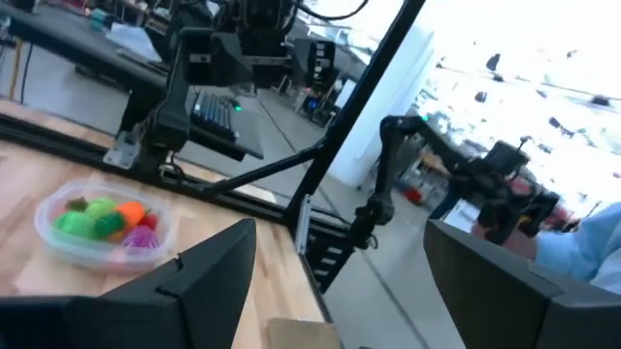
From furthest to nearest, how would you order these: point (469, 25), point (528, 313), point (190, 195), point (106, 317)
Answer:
point (469, 25) → point (190, 195) → point (528, 313) → point (106, 317)

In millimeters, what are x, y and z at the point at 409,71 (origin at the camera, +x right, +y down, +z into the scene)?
(1261, -1388, 4092)

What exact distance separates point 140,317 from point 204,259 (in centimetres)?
2.7

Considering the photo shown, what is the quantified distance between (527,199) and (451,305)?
51.0cm

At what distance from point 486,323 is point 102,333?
78mm

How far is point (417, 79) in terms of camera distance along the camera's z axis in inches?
162.04

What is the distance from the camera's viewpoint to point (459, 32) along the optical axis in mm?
3984

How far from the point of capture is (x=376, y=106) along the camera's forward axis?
13.904 ft

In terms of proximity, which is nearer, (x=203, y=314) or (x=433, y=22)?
(x=203, y=314)

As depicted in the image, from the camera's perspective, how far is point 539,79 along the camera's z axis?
3811 millimetres

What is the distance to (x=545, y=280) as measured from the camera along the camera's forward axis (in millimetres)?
65

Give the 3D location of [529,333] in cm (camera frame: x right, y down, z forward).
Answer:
(4.3, 3.1, 6.2)

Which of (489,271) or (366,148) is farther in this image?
(366,148)

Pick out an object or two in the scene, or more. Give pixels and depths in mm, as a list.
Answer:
- tupperware (102, 228): 465 mm

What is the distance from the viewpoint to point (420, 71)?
13.406 feet

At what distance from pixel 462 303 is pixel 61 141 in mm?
814

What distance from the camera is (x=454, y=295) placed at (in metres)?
0.088

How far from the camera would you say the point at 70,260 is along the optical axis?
439mm
